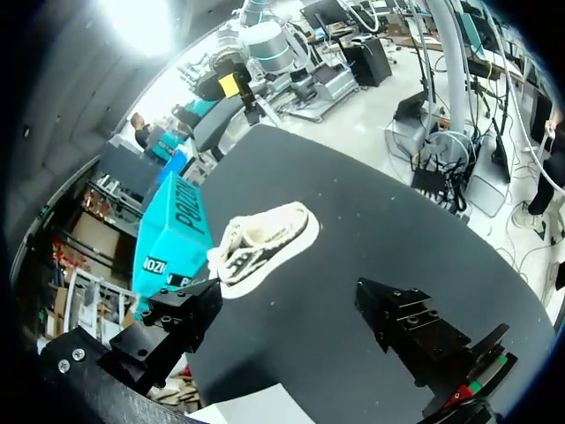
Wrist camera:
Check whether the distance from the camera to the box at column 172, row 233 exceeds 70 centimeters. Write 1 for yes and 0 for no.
0
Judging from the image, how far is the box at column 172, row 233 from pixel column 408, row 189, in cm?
Around 50.6 centimeters.
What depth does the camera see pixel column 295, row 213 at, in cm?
Its depth is about 33.3 centimeters.
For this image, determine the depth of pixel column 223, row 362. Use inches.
11.9 inches or so.
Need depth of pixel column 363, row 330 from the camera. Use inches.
Roughly 8.4 inches from the viewpoint.
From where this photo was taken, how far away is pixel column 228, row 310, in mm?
About 364 millimeters from the camera.
